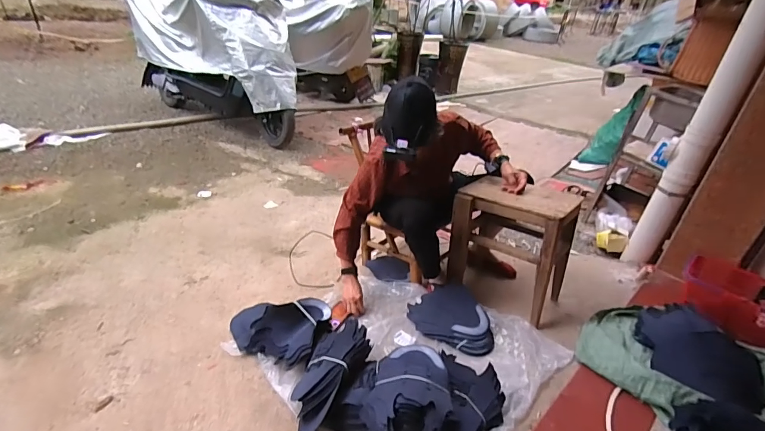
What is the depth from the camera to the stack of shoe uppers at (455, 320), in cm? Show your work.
Edge pixels: (407, 317), (489, 317)
Real size across the line of sight ~ 28.4 cm
Apparent size = 489 - 407 = 82 px
Focal length ~ 400 px
Distance = focal length * real size / apparent size = 400 * 28.4 / 82 = 138.5 cm
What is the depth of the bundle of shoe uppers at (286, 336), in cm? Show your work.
Edge pixels: (232, 339), (330, 328)
Real size across the line of sight ~ 31.8 cm
Apparent size = sqrt((330 - 232)**2 + (339 - 328)**2) = 99 px
Distance = focal length * real size / apparent size = 400 * 31.8 / 99 = 128.5 cm
